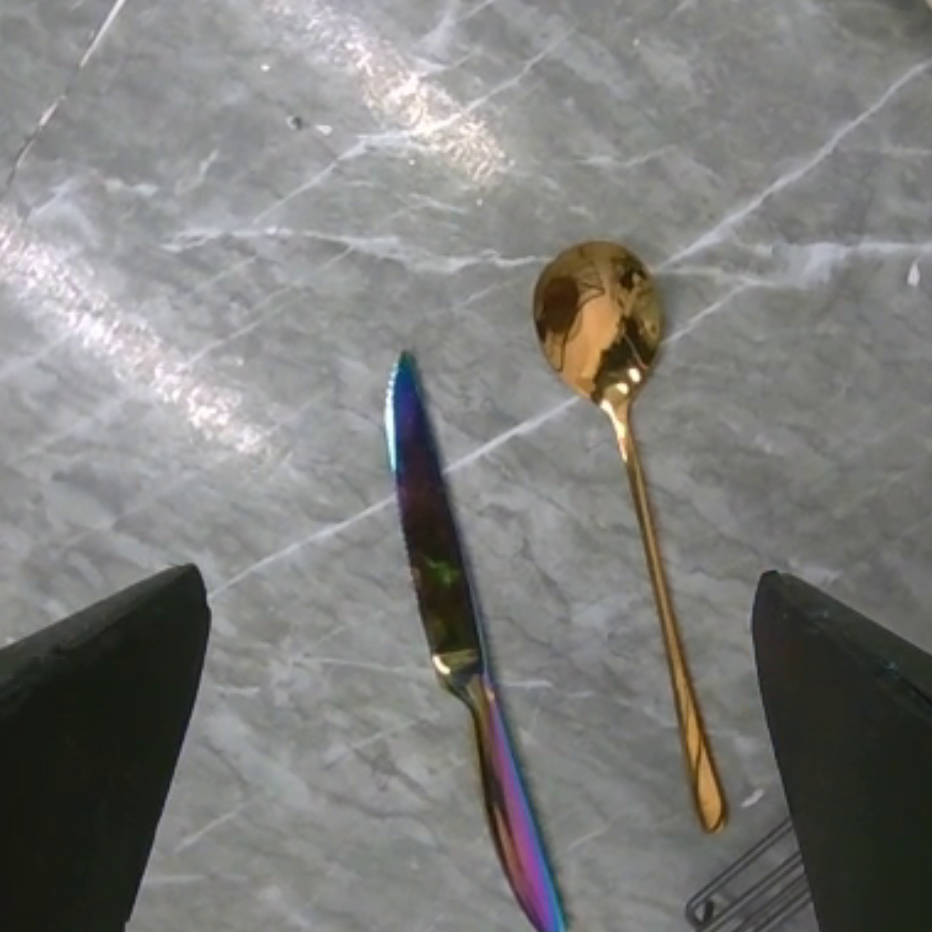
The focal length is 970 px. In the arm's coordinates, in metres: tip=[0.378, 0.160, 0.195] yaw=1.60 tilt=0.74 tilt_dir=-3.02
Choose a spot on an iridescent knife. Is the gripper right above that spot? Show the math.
Iridescent knife: pixel (448, 611)
Where the gripper would land: (544, 457)
Error right in the image: about -0.033 m
Error up in the image: about -0.054 m
Image right, in the arm's axes = (cos(yaw), sin(yaw)) = (cos(1.60), sin(1.60)) = (-0.029, 1.000)
Image up, in the arm's axes = (-sin(yaw), cos(yaw)) = (-1.000, -0.029)
Move = error right * image right + error up * image up = -0.033 * (-0.029, 1.000) + (-0.054) * (-1.000, -0.029) = (0.055, -0.031) m
Goal = tip + move = (0.378, 0.160) + (0.055, -0.031) = (0.433, 0.129) m
Length of the move = sqrt(0.055^2 + (-0.031)^2) = 0.063 m
Lined up (within 0.02 m)? 0.063 >= 0.02, so no
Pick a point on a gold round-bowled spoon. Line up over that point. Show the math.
Gold round-bowled spoon: pixel (596, 303)
Where the gripper would land: (544, 457)
Error right in the image: about 0.017 m
Error up in the image: about 0.051 m
Image right, in the arm's axes = (cos(yaw), sin(yaw)) = (cos(1.60), sin(1.60)) = (-0.029, 1.000)
Image up, in the arm's axes = (-sin(yaw), cos(yaw)) = (-1.000, -0.029)
Move = error right * image right + error up * image up = 0.017 * (-0.029, 1.000) + 0.051 * (-1.000, -0.029) = (-0.051, 0.016) m
Goal = tip + move = (0.378, 0.160) + (-0.051, 0.016) = (0.327, 0.176) m
Length of the move = sqrt((-0.051)^2 + 0.016^2) = 0.053 m
Lined up before the move (within 0.02 m)? 0.053 >= 0.02, so no
